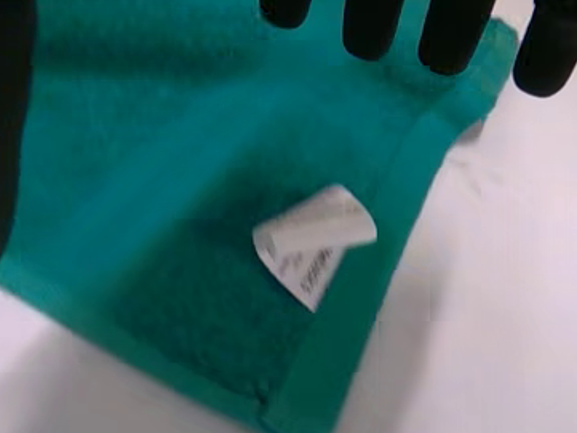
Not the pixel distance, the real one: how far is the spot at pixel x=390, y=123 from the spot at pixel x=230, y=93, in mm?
I'd say 79mm.
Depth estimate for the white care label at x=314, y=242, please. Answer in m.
The depth is 0.229m.
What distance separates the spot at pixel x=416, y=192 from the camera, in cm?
The spot at pixel x=416, y=192 sits about 27.4cm away.
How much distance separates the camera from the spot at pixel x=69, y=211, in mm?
That's 200mm.
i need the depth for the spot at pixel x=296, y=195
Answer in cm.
It's roughly 24.5cm from the lens.
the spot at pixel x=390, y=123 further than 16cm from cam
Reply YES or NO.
YES.
